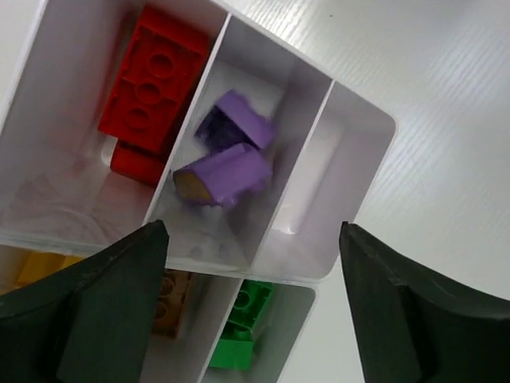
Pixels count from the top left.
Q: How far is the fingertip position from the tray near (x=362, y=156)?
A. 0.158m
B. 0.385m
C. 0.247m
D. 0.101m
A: D.
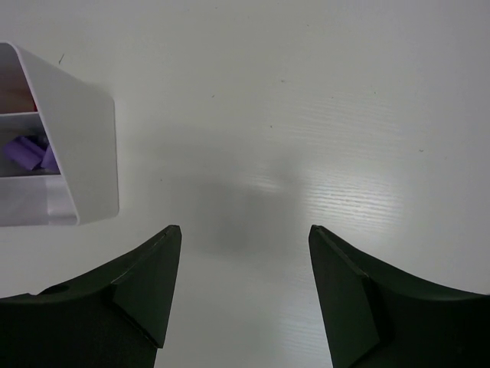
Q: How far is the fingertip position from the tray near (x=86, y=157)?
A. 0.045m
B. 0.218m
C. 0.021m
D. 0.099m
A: B.
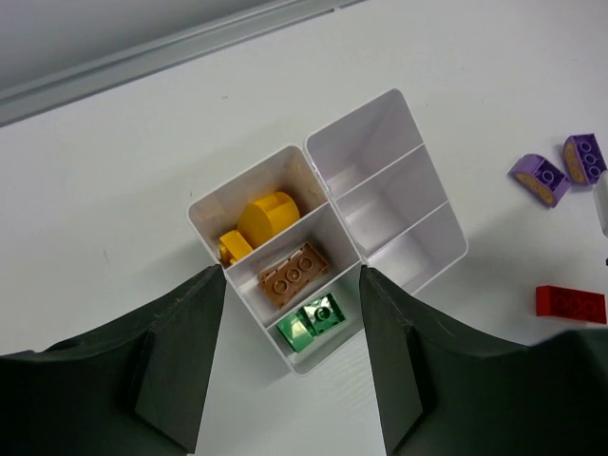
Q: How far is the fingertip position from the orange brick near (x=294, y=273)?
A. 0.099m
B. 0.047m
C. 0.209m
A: C.
